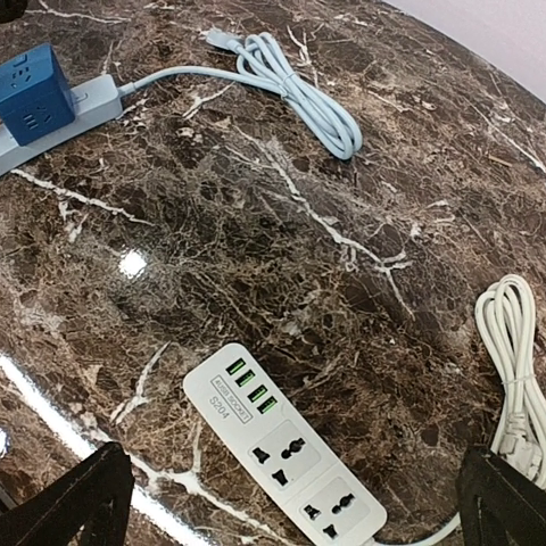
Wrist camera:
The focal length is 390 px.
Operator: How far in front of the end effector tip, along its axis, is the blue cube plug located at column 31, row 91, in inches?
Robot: 8.5 inches.
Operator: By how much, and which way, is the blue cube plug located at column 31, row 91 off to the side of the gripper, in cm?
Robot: 21.2 centimeters left, approximately.
